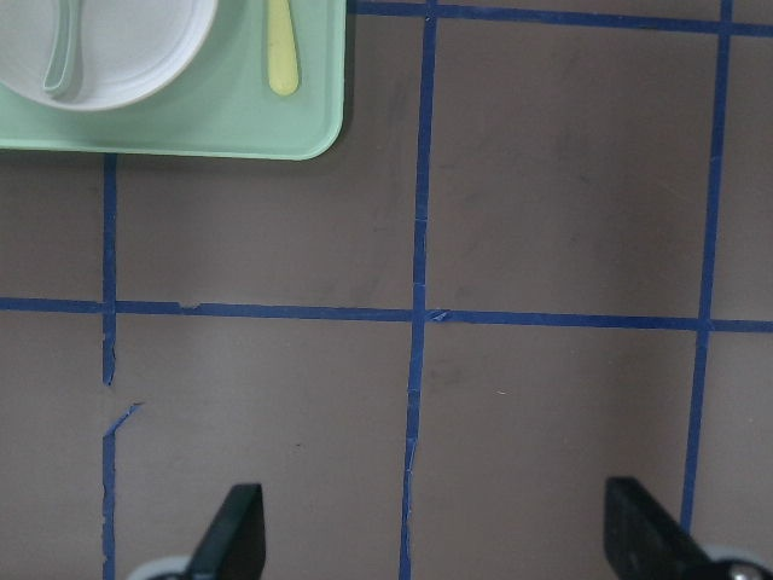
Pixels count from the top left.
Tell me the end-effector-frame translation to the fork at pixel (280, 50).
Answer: 3.8 inches left / 8.3 inches up / 11.2 inches forward
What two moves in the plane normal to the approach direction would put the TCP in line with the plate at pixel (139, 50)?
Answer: 8.0 inches left / 8.3 inches up
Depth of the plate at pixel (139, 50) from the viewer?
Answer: Approximately 16.6 inches
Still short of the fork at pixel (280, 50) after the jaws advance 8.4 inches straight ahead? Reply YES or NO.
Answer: YES
